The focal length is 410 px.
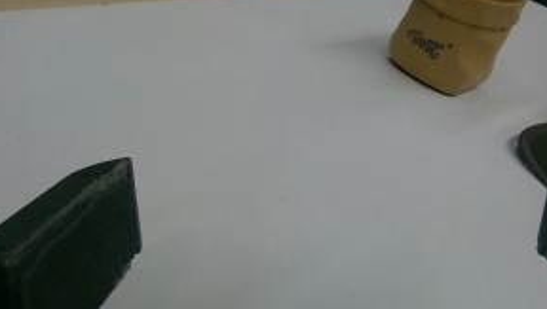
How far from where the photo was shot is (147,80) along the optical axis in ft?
0.90

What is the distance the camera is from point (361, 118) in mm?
277

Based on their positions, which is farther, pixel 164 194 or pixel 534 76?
pixel 534 76

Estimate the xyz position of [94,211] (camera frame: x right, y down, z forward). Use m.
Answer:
(-0.031, 0.010, 0.073)

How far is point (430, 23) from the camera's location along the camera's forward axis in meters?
0.30

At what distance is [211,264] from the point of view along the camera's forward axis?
0.18m

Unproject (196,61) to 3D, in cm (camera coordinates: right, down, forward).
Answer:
(-5.5, -6.7, 30.0)

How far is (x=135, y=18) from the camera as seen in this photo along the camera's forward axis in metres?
0.34

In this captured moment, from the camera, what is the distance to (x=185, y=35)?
1.081 ft

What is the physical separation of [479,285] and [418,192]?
0.06 meters

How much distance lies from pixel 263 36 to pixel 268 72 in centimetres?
5.9

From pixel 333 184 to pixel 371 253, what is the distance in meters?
0.05

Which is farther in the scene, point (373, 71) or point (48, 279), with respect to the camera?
point (373, 71)

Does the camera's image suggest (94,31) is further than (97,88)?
Yes

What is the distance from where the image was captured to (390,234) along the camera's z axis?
20.2 centimetres

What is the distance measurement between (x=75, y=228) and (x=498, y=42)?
1.040 feet

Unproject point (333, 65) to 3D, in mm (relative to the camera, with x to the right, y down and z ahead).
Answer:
(49, -72, 329)

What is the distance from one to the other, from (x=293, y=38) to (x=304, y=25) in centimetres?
3.4

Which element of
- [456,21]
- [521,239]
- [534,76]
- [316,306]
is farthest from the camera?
[534,76]

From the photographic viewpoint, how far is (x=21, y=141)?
0.22m

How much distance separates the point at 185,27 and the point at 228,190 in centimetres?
18.4

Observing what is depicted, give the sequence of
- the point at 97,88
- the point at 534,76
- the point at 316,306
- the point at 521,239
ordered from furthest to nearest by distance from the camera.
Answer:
1. the point at 534,76
2. the point at 97,88
3. the point at 521,239
4. the point at 316,306

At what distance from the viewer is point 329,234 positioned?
0.647ft
